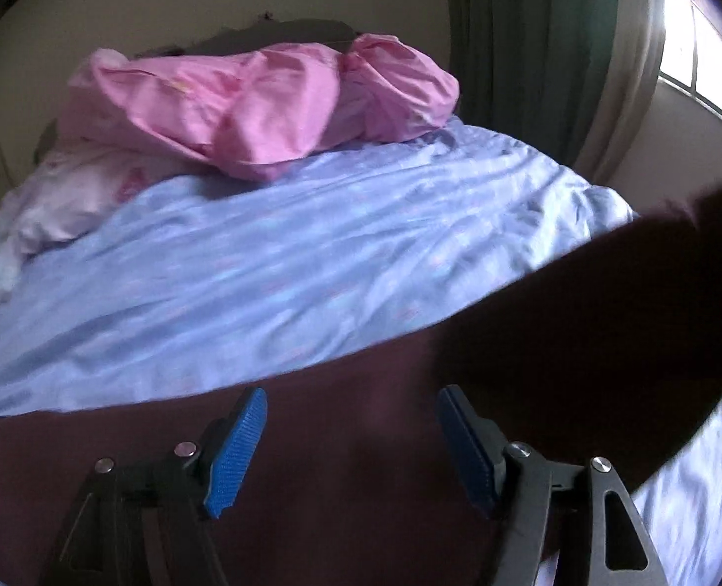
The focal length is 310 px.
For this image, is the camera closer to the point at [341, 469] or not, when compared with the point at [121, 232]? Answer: Yes
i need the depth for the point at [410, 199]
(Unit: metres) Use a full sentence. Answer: The point at [410, 199] has a depth from the camera of 0.358 metres.
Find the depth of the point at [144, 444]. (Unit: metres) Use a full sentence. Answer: The z-distance from the camera to the point at [144, 444] is 0.147 metres.
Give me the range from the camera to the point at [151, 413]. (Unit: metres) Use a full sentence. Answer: The range from the camera to the point at [151, 413] is 0.166 metres.
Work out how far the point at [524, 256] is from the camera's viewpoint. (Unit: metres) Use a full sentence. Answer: In camera coordinates, the point at [524, 256] has a depth of 0.301 metres.
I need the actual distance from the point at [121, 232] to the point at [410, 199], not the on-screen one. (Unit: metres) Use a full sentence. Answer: From the point at [121, 232] to the point at [410, 199] it is 0.385 metres.
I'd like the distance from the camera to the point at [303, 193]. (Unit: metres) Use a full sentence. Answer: The point at [303, 193] has a depth from the camera of 0.350 metres.
